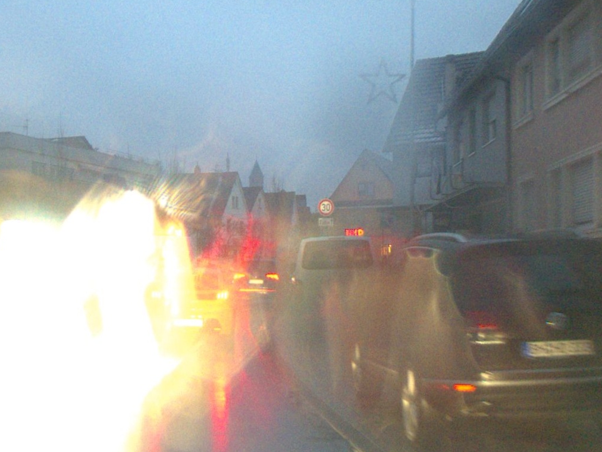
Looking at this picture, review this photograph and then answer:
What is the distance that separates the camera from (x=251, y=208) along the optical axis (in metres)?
35.9

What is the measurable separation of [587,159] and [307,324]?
7.06m

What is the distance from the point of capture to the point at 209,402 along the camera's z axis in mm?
17224

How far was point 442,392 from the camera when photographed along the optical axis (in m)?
7.56

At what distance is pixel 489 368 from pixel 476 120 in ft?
84.0

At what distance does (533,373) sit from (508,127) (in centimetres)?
2048

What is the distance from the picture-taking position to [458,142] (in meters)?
35.2

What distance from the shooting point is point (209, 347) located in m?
17.4

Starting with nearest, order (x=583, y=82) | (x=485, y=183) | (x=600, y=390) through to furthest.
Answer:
1. (x=600, y=390)
2. (x=583, y=82)
3. (x=485, y=183)

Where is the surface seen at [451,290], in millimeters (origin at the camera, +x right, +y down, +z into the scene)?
(1155, 480, 7560)

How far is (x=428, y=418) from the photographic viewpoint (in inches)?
312

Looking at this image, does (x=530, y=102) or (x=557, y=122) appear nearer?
(x=557, y=122)

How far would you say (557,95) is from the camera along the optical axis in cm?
2238

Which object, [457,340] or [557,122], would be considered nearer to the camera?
[457,340]

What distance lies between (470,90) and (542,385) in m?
25.1

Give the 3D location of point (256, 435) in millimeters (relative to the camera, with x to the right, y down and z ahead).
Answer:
(-395, 1790, 8569)

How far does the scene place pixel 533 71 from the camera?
26.2 meters

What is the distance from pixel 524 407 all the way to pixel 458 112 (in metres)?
28.2

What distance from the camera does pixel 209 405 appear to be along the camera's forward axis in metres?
17.2

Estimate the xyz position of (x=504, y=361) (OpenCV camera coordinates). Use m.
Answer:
(1.53, 0.98, 7.41)

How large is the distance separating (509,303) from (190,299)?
10.6 m

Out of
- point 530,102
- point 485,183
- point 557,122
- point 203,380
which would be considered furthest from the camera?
point 485,183

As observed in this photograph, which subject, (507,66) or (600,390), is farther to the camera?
(507,66)
